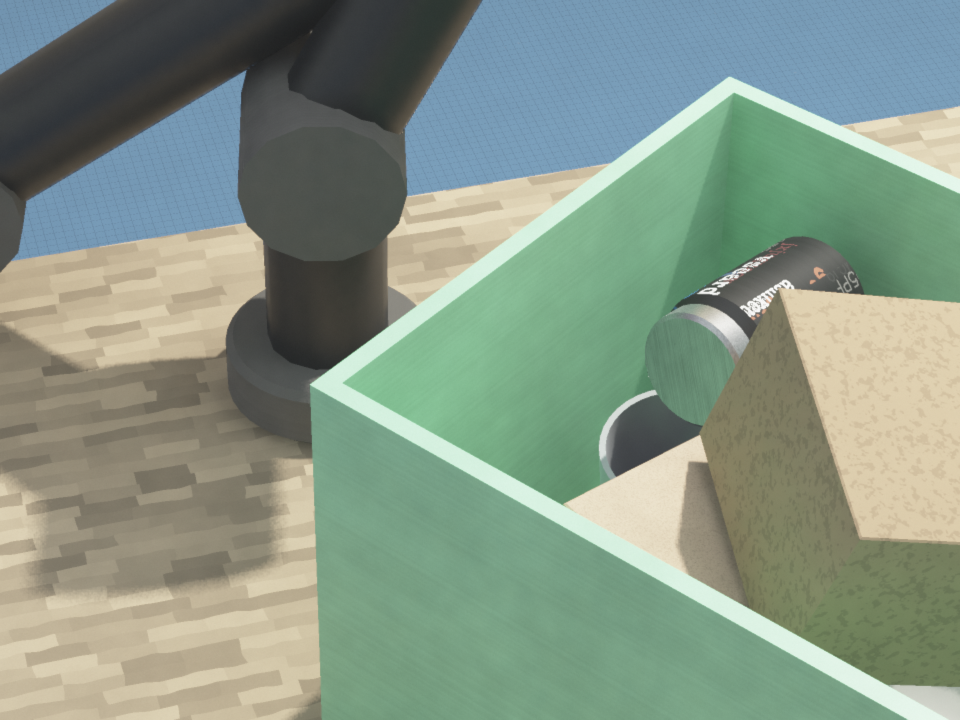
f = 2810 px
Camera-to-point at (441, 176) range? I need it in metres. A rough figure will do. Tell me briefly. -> Around 2.7 m.
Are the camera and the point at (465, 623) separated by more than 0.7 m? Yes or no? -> Yes.
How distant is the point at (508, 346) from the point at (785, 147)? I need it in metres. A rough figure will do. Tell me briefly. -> Roughly 0.2 m.
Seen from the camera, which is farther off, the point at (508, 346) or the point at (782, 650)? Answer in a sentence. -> The point at (508, 346) lies farther out.
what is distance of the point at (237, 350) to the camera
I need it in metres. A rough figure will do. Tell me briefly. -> Depth: 1.5 m.
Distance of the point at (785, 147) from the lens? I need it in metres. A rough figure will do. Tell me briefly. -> About 1.3 m.
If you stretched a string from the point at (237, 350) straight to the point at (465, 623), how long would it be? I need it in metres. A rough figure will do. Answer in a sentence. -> The distance is about 0.3 m.
